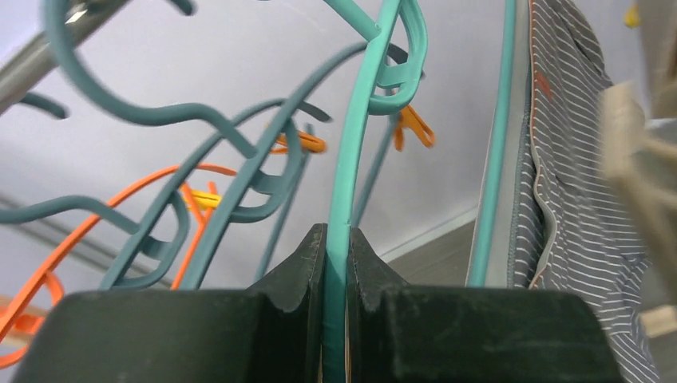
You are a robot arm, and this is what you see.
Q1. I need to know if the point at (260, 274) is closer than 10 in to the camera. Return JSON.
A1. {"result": false}

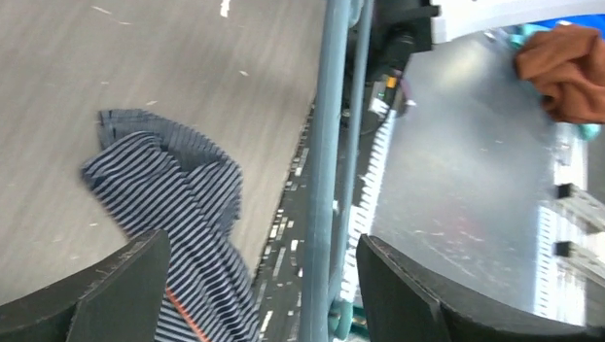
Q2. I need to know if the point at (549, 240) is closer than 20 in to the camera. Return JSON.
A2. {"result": false}

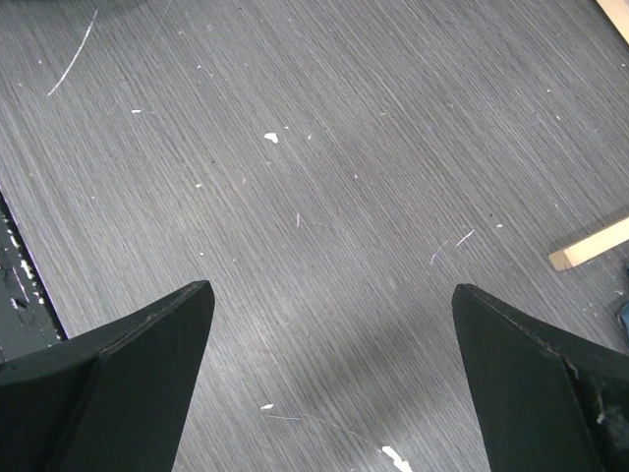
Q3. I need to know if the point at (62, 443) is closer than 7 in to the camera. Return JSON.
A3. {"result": true}

